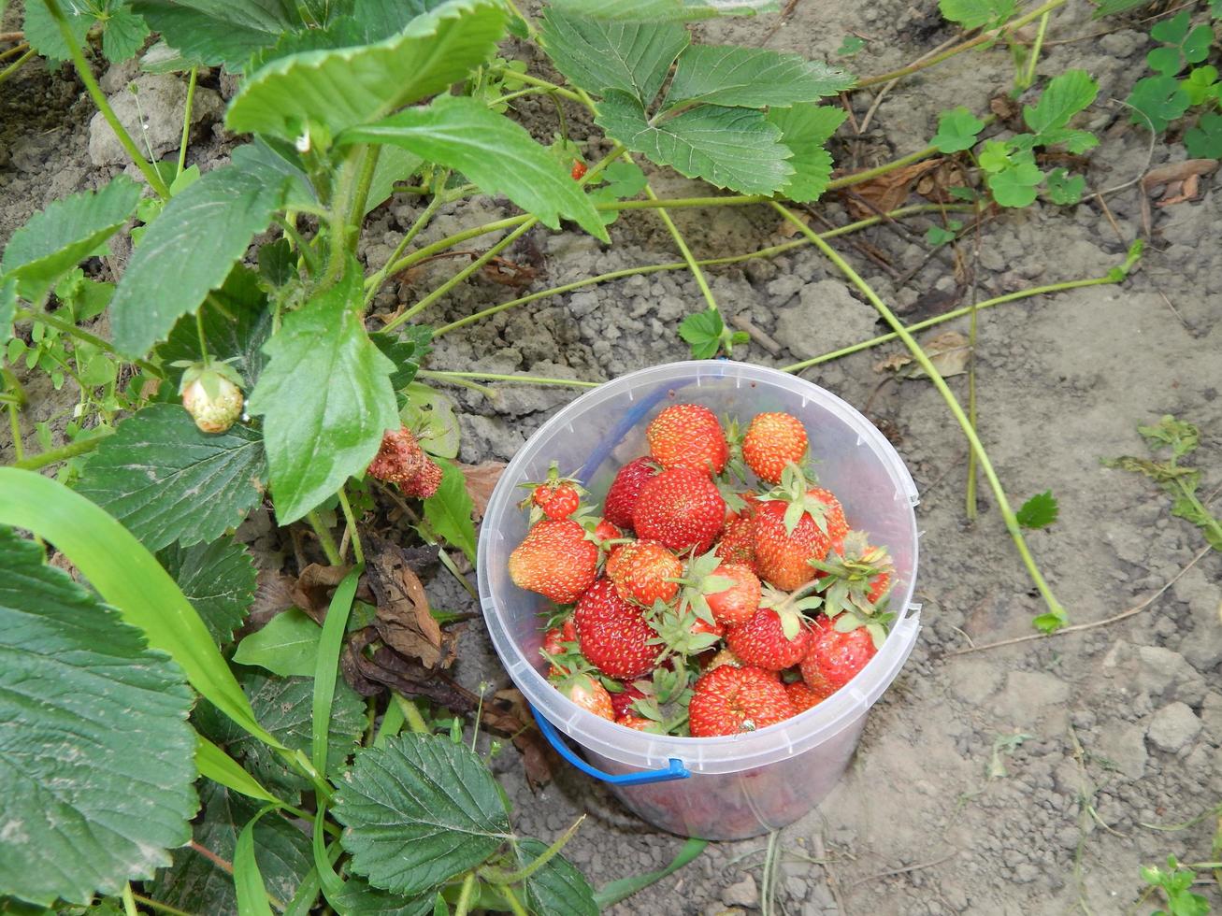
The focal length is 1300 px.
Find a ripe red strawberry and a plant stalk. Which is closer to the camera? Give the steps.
Ripe red strawberry: pixel (796, 530), depth: about 44.3 cm
Plant stalk: pixel (959, 415), depth: about 50.2 cm
Depths: 44.3 < 50.2
Closer to the camera: ripe red strawberry
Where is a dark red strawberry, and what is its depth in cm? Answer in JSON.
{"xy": [613, 633], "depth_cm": 44.3}
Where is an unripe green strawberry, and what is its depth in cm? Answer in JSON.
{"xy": [211, 394], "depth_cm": 36.5}
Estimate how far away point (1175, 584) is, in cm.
47.7
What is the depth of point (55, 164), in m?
0.587
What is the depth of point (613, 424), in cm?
50.2
